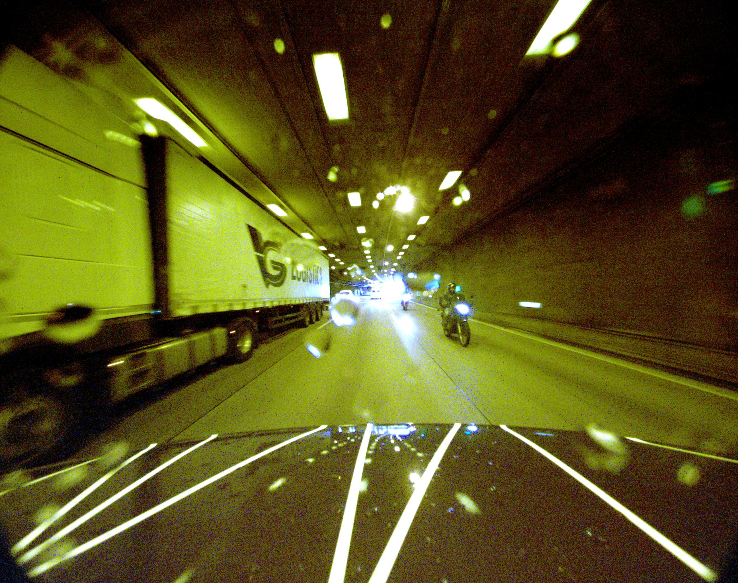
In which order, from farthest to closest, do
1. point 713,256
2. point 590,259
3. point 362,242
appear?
point 362,242 > point 590,259 > point 713,256

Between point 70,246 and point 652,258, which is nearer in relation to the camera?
point 70,246

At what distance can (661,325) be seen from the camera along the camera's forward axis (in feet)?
18.5

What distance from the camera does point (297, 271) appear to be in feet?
33.1

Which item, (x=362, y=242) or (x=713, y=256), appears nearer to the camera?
(x=713, y=256)

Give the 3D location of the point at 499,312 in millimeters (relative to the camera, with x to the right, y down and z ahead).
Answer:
(6517, 924, 13056)

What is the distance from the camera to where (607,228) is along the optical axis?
22.2 feet

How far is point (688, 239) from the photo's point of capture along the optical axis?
16.6 ft

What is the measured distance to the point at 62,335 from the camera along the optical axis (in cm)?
244

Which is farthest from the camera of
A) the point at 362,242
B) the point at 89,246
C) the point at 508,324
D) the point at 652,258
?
the point at 362,242

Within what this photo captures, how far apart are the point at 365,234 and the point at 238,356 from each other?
11.3 meters

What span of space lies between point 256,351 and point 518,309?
34.9 feet

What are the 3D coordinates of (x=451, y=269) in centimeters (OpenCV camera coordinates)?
(659, -201, 2115)

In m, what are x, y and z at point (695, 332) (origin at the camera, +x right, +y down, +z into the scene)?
(6.35, 0.75, 5.06)

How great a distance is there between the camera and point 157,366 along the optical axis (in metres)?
3.60

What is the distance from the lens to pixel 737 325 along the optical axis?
14.7ft

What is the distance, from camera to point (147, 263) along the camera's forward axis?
3377 millimetres

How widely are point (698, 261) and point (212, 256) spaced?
9.14m

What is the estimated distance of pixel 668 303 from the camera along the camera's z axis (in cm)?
551

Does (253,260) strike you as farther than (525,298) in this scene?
No

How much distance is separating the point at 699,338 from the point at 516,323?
18.6 ft

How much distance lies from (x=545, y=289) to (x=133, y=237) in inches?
443

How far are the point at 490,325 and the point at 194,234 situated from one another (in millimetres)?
10944
